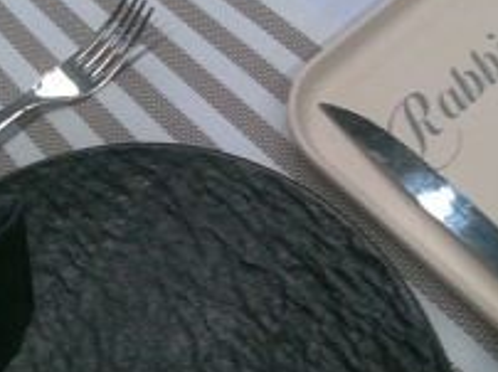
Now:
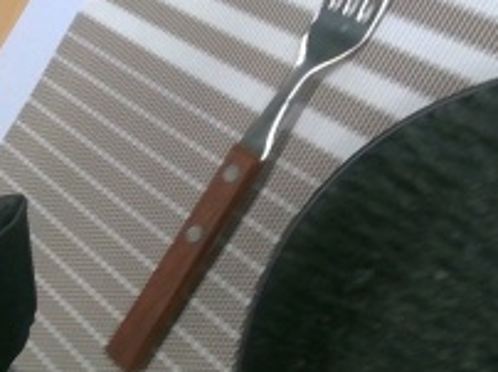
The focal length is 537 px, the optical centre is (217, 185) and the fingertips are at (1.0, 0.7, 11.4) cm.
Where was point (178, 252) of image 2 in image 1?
out of view
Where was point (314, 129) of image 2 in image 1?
[20, 149]
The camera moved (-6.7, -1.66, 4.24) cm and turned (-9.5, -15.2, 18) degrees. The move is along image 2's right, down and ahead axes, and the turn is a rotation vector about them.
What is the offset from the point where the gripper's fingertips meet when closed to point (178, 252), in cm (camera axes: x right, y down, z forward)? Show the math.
Same point in image 1: out of view, so can't triangulate
Estimated depth ≈ 20.6 cm
Right of the camera = (x - centre x) · depth / focal length = (178 - 217) · 20.6 / 537 = -1.5 cm
Down from the camera = (y - centre y) · depth / focal length = (252 - 185) · 20.6 / 537 = 2.6 cm
Offset = (right, down, depth) - fingertips = (-1.5, 2.6, 20.6) - (1.0, 0.7, 11.4) = (-2.5, 1.9, 9.2) cm
Between the fingers? no
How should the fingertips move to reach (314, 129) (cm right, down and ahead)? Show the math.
Same point in image 1: (20, 149)
Lens distortion: small
Corrected for the turn = (20, 149) rotated by (9.5, 15.2, -18) degrees = (152, 103)
Parallax in x = 152 - 314 = -162 px
Pixels from centre = 152 - 217 = -65 px
Depth = (focal length · move right - pixels from centre · move ahead) / parallax = (537 · (-6.7) - (-65) · 4.24) / (-162) = (-3597.9 - (-275.6)) / (-162) = -3322.3 / (-162) = 20.5 cm
Right of the camera = (x - centre x) · depth / focal length = (314 - 217) · 20.5 / 537 = 3.7 cm
Down from the camera = (y - centre y) · depth / focal length = (129 - 185) · 20.5 / 537 = -2.1 cm
Offset = (right, down, depth) - fingertips = (3.7, -2.1, 20.5) - (1.0, 0.7, 11.4) = (2.7, -2.8, 9.1) cm
Between the fingers? no
